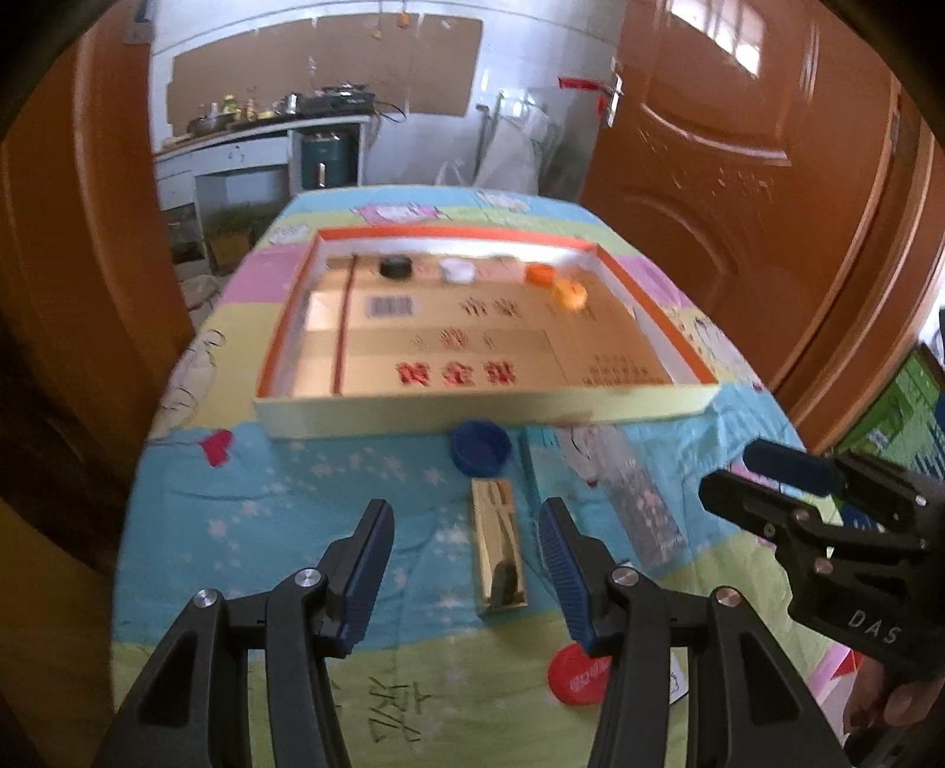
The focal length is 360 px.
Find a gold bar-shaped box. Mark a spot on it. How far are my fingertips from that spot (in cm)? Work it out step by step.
Where the fingertips would meet: at (468, 507), depth ≈ 13.1 cm
Gold bar-shaped box: at (500, 569), depth ≈ 13.5 cm
Forward = object depth − fingertip depth = 13.5 − 13.1 = 0.4 cm
Right of the fingertips ≈ 1.3 cm
Down from the fingertips ≈ 2.7 cm
Distance = √(forward² + right² + down²) = √(0.4² + 1.3² + 2.7²) = 3.0 cm
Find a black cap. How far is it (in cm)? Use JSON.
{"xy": [395, 267], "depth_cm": 29.1}
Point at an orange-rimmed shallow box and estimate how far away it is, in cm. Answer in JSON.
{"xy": [369, 353], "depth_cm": 22.9}
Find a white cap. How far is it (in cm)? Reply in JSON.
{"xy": [458, 270], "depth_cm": 29.2}
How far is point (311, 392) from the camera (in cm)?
20.4
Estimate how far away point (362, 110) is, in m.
1.067
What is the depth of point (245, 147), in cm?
101.8
